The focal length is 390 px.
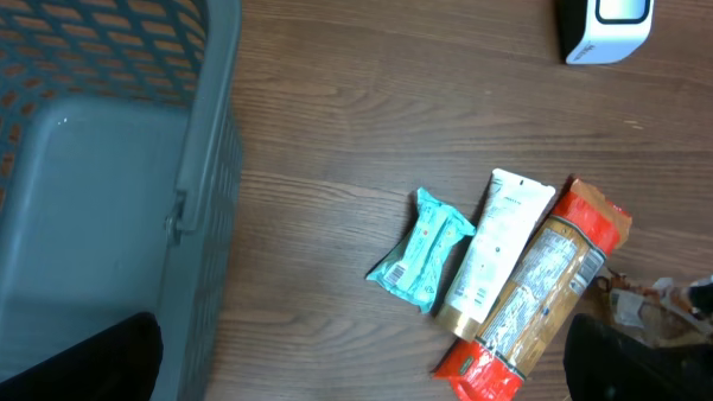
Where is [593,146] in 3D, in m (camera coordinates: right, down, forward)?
(0.320, -0.073, 0.515)

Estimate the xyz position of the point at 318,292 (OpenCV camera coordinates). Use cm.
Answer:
(-4.5, 10.9, 45.7)

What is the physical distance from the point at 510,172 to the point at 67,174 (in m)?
0.531

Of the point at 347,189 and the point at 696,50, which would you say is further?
the point at 696,50

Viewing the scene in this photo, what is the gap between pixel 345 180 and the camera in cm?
47.6

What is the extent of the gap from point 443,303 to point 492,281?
0.215 ft

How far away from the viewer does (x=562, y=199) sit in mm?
487

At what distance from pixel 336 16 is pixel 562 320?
1.576 feet

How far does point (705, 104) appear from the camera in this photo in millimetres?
539

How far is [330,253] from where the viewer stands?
0.463m

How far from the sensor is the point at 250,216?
46.0 cm

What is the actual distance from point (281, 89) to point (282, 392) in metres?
0.361

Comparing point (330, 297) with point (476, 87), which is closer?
point (330, 297)

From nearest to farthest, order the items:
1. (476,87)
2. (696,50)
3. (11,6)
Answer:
(11,6)
(476,87)
(696,50)

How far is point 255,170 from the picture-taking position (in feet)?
1.532

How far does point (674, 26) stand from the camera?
1.803 feet

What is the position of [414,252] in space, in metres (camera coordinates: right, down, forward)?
(0.066, 0.059, 0.440)

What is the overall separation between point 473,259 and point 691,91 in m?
0.418

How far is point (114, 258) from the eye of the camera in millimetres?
426

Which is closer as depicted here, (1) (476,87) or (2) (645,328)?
(2) (645,328)

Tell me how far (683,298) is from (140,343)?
17.78 inches

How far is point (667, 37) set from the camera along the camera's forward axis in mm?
547

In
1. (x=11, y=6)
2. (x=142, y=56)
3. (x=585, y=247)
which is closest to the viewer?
(x=11, y=6)
